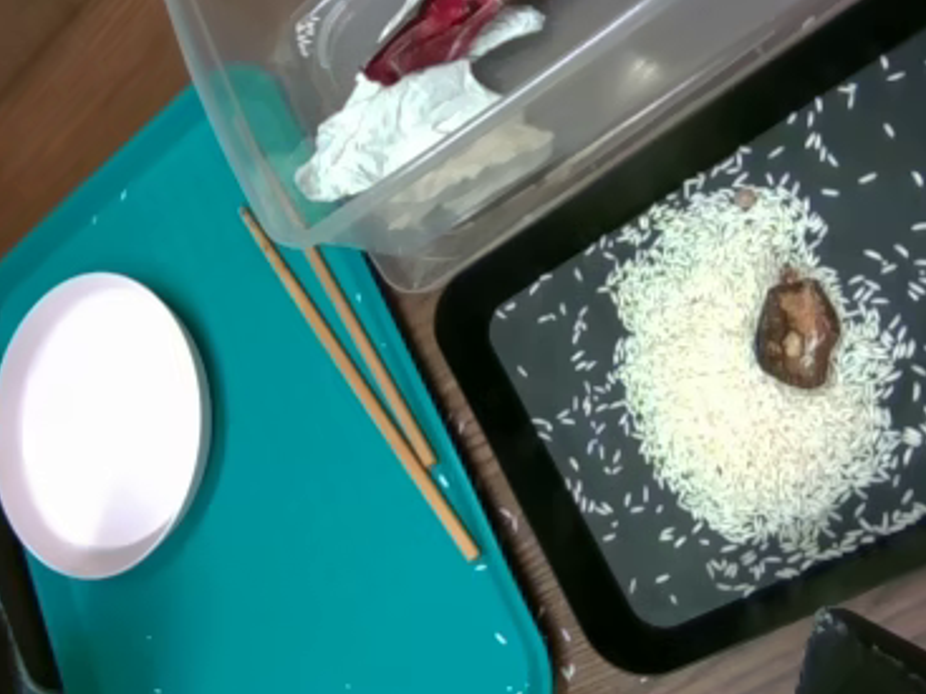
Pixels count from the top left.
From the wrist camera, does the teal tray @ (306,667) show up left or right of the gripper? Left.
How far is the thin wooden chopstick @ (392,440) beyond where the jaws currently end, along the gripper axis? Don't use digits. Two hundred eighty-eight millimetres.
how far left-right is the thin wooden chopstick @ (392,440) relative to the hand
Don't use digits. Eight millimetres left.
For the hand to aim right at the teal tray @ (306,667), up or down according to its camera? Down.
